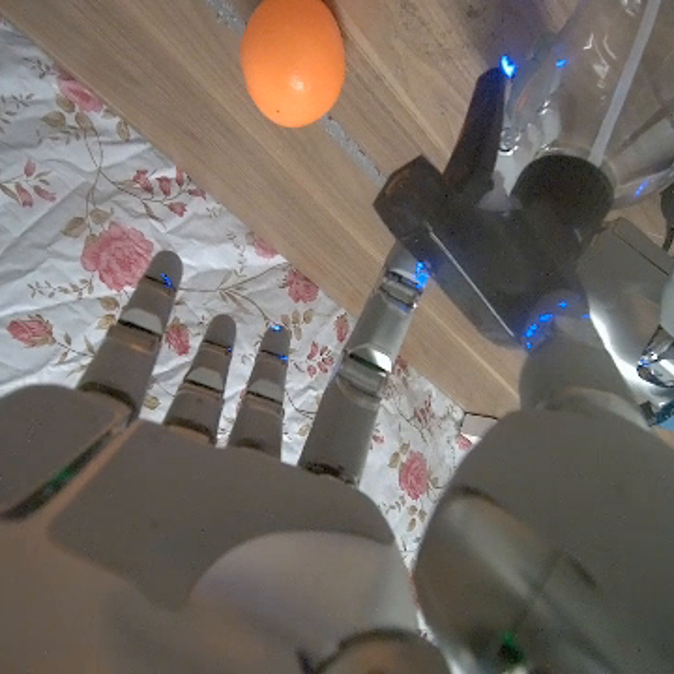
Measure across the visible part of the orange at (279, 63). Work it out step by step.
Real size ≈ 6.8 cm
Edges: (242, 63), (343, 63)
Size in the image = 343 - 242 = 101 px
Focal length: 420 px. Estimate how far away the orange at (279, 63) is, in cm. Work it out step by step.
Depth = focal length · real size / size in the image = 420 · 6.8 / 101 = 28.3 cm
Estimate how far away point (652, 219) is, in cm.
32.2
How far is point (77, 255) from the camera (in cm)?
50.0
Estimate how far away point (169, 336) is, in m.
0.556
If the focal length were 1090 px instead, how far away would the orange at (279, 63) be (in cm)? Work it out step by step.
Depth = focal length · real size / size in the image = 1090 · 6.8 / 101 = 73.4 cm
